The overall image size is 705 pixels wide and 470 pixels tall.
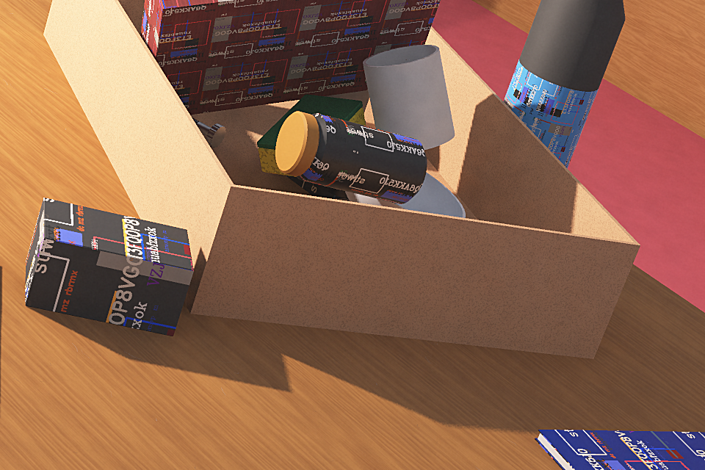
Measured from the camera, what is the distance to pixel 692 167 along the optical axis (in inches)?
180.26

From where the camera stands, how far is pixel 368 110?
2213 millimetres

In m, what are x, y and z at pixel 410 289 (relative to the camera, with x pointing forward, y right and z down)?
(1.689, 0.051, 0.047)

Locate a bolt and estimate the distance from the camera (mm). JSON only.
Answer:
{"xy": [211, 133], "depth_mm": 1952}

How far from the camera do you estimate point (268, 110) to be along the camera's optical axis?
211.1 centimetres

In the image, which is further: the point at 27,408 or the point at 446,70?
the point at 446,70

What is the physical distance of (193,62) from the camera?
183.8cm

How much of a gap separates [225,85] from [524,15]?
337.2cm

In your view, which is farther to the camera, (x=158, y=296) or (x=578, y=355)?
(x=578, y=355)

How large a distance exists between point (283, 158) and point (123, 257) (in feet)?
0.746

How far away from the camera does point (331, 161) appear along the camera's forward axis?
5.563 feet

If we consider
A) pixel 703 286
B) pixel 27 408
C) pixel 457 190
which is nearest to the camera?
pixel 27 408

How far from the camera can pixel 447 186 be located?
6.806ft

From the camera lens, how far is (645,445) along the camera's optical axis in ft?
5.404

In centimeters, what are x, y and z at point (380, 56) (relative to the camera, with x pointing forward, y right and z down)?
(189.4, 2.7, -17.3)

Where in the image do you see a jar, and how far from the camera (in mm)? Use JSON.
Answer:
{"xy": [351, 157], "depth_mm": 1702}

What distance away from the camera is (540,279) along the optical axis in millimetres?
1732

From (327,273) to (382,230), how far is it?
6.0cm

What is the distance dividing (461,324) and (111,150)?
387 millimetres
